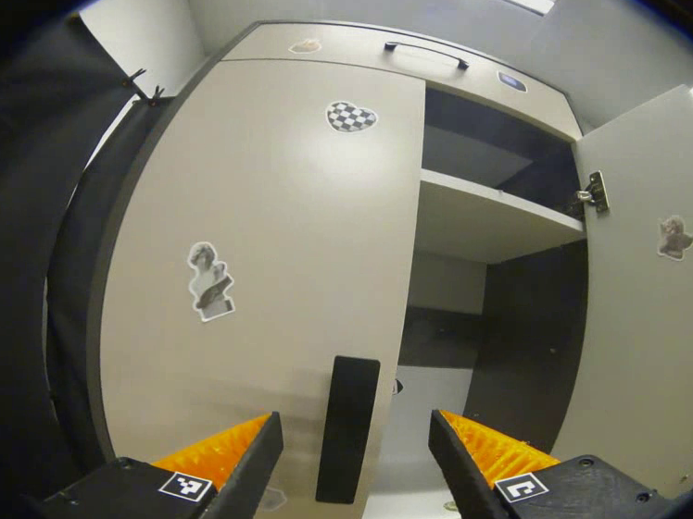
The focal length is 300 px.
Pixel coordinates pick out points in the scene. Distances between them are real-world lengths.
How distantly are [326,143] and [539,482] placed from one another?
0.271 meters

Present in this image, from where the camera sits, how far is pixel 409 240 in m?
0.221

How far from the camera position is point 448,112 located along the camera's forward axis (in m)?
0.312

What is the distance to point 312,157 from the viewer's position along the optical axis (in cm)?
22.8

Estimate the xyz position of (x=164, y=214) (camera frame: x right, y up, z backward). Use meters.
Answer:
(-0.144, 0.044, -0.201)

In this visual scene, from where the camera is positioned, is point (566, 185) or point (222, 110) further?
point (566, 185)

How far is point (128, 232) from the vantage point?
0.193 metres

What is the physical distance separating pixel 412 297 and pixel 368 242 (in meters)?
0.287

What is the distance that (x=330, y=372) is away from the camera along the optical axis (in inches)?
7.66

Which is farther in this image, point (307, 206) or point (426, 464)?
point (426, 464)

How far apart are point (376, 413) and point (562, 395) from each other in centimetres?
25.0

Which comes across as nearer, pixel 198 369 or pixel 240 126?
pixel 198 369

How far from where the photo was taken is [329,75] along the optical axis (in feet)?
0.836

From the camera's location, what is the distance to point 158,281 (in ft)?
0.622

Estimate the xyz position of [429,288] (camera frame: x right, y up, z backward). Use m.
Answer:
(0.140, -0.054, -0.482)

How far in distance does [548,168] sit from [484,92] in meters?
0.157

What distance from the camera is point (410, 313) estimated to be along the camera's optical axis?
1.547 ft

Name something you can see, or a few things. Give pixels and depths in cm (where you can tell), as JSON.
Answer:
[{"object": "shoe cabinet", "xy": [369, 49]}, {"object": "statue sticker", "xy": [209, 282], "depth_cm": 19.5}, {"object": "flat dark rectangular handle", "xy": [348, 429], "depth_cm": 15.7}, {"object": "pale shelf", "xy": [493, 216]}, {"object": "metal hinge", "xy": [593, 192], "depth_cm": 23.9}, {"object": "checkered heart sticker", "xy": [351, 116], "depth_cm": 24.4}]
